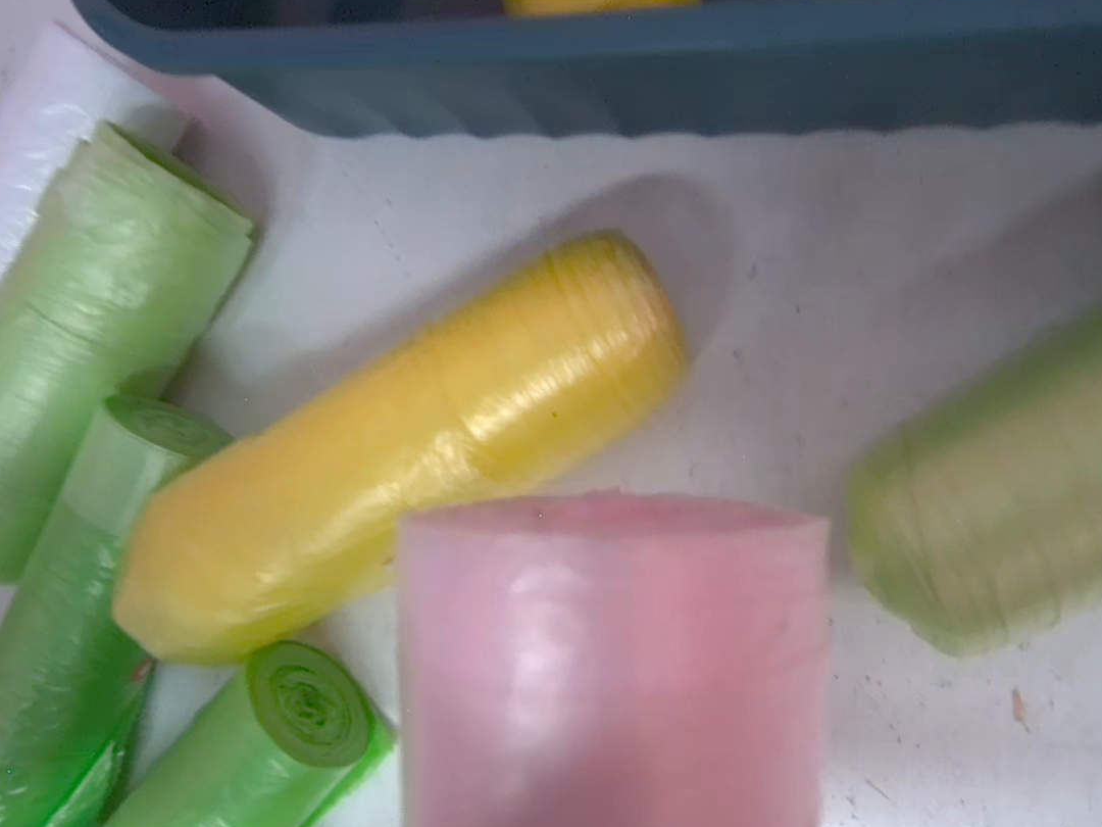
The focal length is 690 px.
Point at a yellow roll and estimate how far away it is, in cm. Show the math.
Position in the image: (544, 371)
Edge pixels: (122, 627), (665, 297)
Span in pixels = √((665 - 122)² + (627 - 297)²) = 635 px
True span ≈ 16.1 cm
Depth = focal length × true span / span in pixels = 690 × 16.1 / 635 = 17.5 cm
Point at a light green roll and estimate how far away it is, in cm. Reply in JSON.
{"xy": [27, 771], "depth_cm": 20.3}
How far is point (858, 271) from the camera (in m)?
0.186
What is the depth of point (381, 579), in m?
0.192
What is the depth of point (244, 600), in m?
0.179
